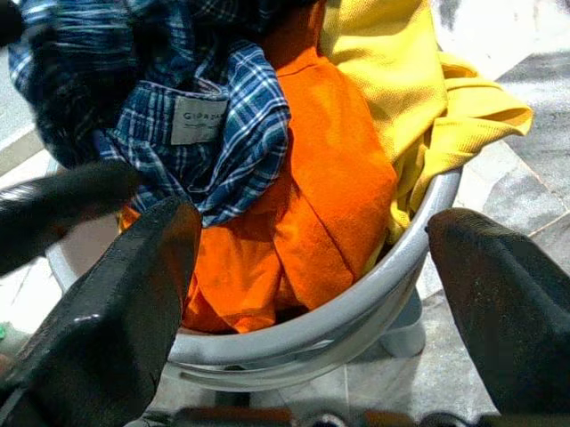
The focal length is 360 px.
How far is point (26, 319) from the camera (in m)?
0.955
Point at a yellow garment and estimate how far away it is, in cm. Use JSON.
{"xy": [436, 113], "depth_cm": 22.6}
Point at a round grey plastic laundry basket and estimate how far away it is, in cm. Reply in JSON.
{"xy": [333, 325], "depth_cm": 19.9}
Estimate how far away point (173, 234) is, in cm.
8.1
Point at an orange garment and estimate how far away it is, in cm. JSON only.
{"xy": [299, 248], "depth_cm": 22.3}
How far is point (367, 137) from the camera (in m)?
0.223
